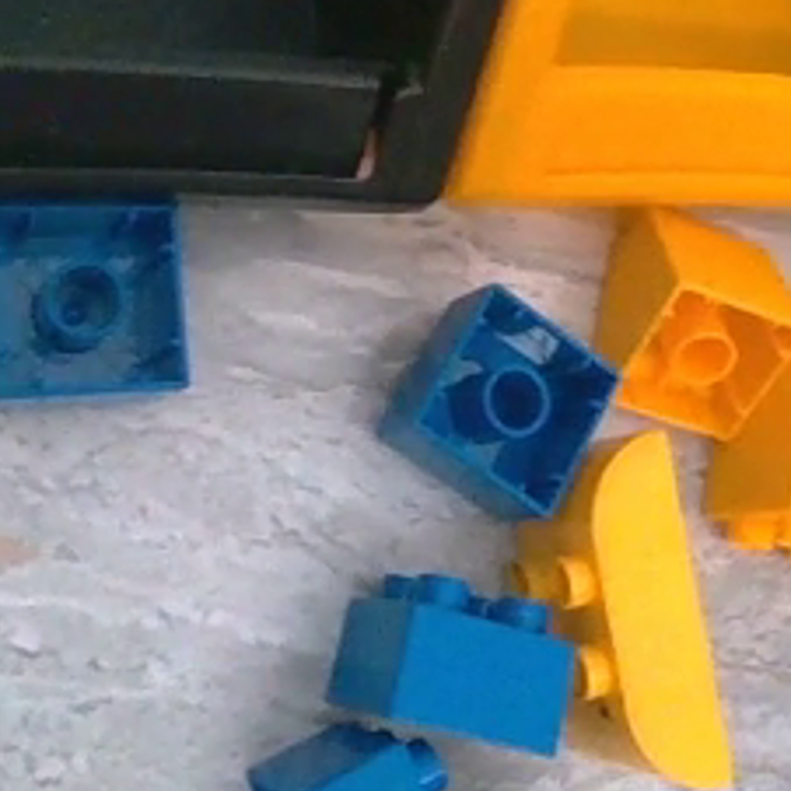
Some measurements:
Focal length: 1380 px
Is the blue lego at pixel (498,400) narrow enough for a parallel gripper with a 9 cm stroke? Return JSON.
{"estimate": true}

Which way does the blue lego at pixel (498,400) have to go in the picture to reach the small blue brick at pixel (439,659)? Up or down? Return JSON.
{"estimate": "down"}

